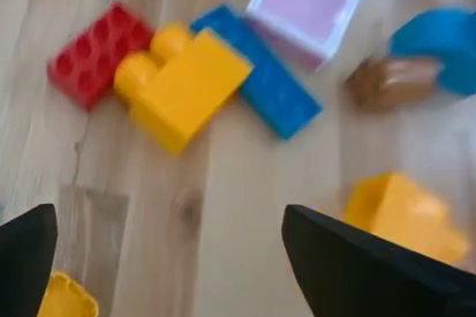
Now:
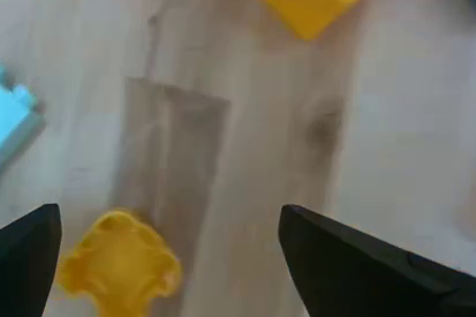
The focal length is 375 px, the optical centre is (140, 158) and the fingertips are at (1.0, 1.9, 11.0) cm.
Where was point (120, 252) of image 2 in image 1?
[59, 302]
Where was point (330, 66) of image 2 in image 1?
[191, 172]
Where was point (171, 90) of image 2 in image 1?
[89, 192]
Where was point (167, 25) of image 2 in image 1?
[86, 149]
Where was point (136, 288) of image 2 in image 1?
out of view
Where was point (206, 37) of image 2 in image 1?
[112, 155]
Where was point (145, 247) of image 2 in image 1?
[76, 298]
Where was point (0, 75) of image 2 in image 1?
out of view
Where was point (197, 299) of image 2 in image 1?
out of view
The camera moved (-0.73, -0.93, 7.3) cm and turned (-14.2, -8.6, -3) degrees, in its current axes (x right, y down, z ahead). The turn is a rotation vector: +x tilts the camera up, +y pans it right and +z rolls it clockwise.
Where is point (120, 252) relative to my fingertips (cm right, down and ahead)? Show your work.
Match in image 1: (59, 302)
Lens distortion: small
With the camera's turn undone = (59, 302) rotated by (14.2, 8.6, 3) degrees = (115, 198)
Disparity in y = 198 - 252 = -54 px
Pixels from centre = 198 - 158 = 40 px
Depth = (focal length * move down - pixels from centre * move ahead) / disparity = (375 * (-0.93) - 40 * 7.3) / (-54) = (-348.75 - 292) / (-54) = -640.75 / (-54) = 11.9 cm
Right of the camera = (x - centre x) * depth / focal length = (120 - 140) * 11.9 / 375 = -0.6 cm
Down from the camera = (y - centre y) * depth / focal length = (252 - 158) * 11.9 / 375 = 3.0 cm
From the fingertips = (right, down, depth) - fingertips = (-0.6, 3.0, 11.9) - (1.0, 1.9, 11.0) = (-1.6, 1.1, 0.9) cm
Would closing now pinch that exact spot? maybe
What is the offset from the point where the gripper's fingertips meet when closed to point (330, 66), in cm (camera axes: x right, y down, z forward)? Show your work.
Match in image 1: (191, 172)
Lens distortion: small
With the camera's turn undone = (191, 172) rotated by (14.2, 8.6, 3) degrees = (254, 81)
Disparity in x = 254 - 330 = -76 px
Pixels from centre = 254 - 140 = 114 px
Depth = (focal length * move right - pixels from centre * move ahead) / disparity = (375 * (-0.73) - 114 * 7.3) / (-76) = (-273.75 - 832.2) / (-76) = -1105.95 / (-76) = 14.6 cm
Right of the camera = (x - centre x) * depth / focal length = (330 - 140) * 14.6 / 375 = 7.4 cm
Down from the camera = (y - centre y) * depth / focal length = (66 - 158) * 14.6 / 375 = -3.6 cm
From the fingertips = (right, down, depth) - fingertips = (7.4, -3.6, 14.6) - (1.0, 1.9, 11.0) = (6.4, -5.5, 3.6) cm
Would closing now pinch that exact spot? no
